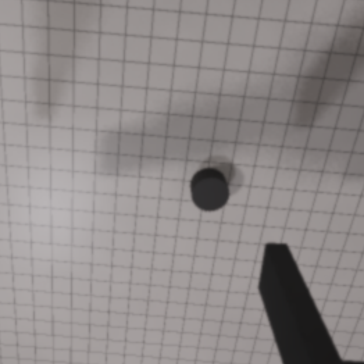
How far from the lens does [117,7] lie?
197mm

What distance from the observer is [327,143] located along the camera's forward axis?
229 mm

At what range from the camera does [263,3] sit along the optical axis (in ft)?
0.66

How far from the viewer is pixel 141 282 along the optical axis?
261mm

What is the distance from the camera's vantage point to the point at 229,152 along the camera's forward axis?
229mm

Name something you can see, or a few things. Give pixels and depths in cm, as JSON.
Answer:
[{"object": "cap", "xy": [209, 189], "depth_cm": 22.3}]

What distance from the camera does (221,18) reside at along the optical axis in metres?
0.20

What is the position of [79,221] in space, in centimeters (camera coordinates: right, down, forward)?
(-5.5, 2.1, 24.2)

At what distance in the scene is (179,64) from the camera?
0.21 m

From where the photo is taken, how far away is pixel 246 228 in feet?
0.81
